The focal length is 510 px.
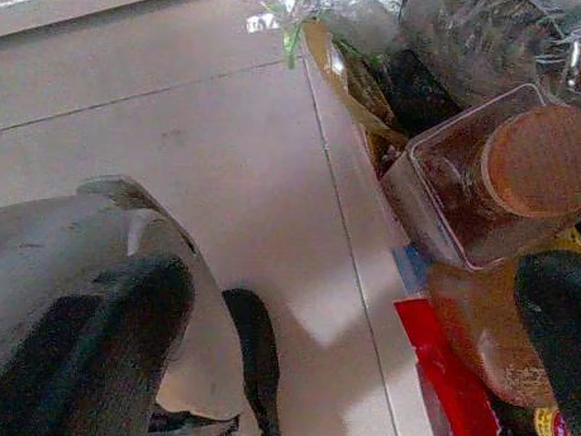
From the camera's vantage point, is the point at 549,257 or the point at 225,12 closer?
the point at 549,257

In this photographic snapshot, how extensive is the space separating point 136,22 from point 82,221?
488 mm

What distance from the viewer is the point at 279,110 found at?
0.582m

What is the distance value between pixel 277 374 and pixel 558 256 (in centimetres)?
49.1

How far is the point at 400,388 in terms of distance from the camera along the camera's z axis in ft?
1.785

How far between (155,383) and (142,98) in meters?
0.549

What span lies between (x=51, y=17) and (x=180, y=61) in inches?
5.60

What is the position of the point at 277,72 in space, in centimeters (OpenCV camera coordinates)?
(-1.3, -16.5, 58.2)

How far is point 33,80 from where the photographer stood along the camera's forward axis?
23.81 inches

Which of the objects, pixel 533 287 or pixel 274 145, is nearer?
pixel 533 287

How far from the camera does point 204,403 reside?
0.288 meters

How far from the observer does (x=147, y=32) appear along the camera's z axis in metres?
0.597

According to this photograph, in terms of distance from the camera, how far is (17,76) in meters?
0.606

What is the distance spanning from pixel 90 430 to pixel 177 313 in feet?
0.119

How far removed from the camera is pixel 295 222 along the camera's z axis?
1.893 feet

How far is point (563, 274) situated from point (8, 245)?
0.481 ft

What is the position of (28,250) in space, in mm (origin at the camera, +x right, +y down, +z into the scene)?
(-76, 9, 155)

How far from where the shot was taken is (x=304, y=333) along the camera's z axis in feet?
1.856

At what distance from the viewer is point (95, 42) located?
1.974ft

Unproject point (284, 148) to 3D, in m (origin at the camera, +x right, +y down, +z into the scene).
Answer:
(-0.006, -0.078, 0.581)
